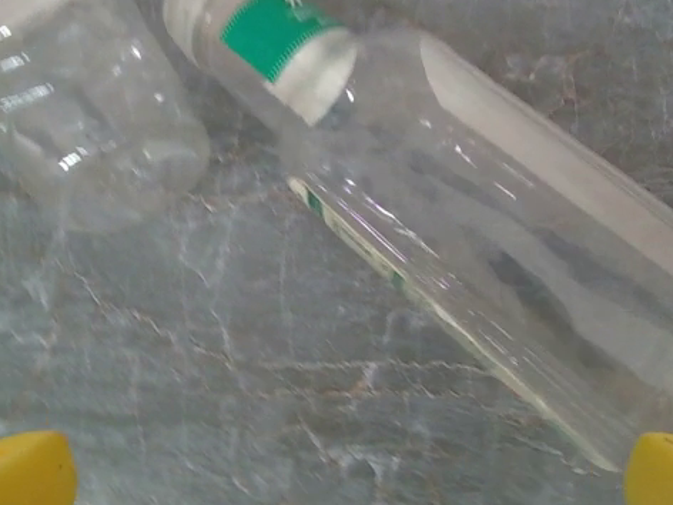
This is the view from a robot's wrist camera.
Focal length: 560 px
> I need the actual distance from the green-label bottle at column 514, row 254 to the red-label bottle at column 43, row 53, not the on-screen one. (Unit: m)
0.150 m
> Find the depth of the red-label bottle at column 43, row 53. (Unit: m)
0.170 m
> Distance of the green-label bottle at column 514, row 254 from the lens? (Unit: m)
0.134 m
> Looking at this photo, is point column 616, row 26 farther from the camera than point column 33, row 462?
Yes
> From this vantage point, how far off is point column 194, row 333? (Unit: m)
0.208 m
> Camera-to-point column 64, row 303 range? (Unit: m)
0.217 m
